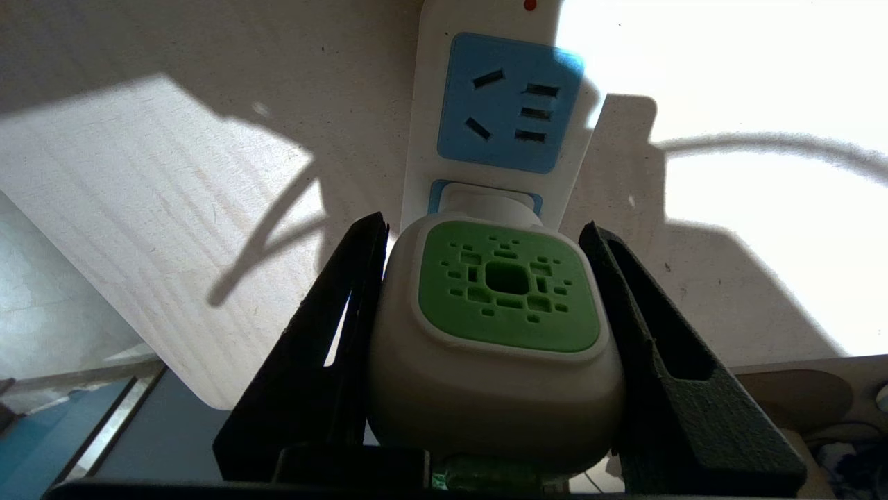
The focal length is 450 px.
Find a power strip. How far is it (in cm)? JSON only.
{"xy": [494, 155], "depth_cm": 12.7}
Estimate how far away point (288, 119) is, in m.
0.16
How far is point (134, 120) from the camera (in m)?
0.16
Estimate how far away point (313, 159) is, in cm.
16.7
